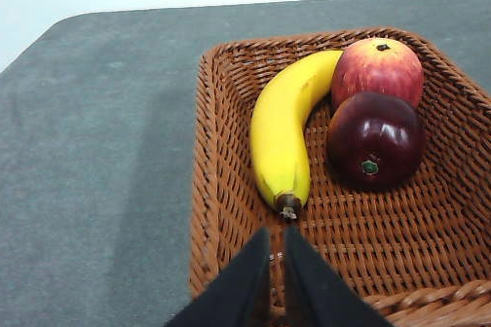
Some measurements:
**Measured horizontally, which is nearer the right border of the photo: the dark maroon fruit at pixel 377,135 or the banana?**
The dark maroon fruit

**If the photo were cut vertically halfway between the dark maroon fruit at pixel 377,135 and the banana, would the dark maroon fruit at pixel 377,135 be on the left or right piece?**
Right

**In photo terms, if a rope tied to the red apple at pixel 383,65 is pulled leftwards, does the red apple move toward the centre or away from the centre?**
Toward the centre

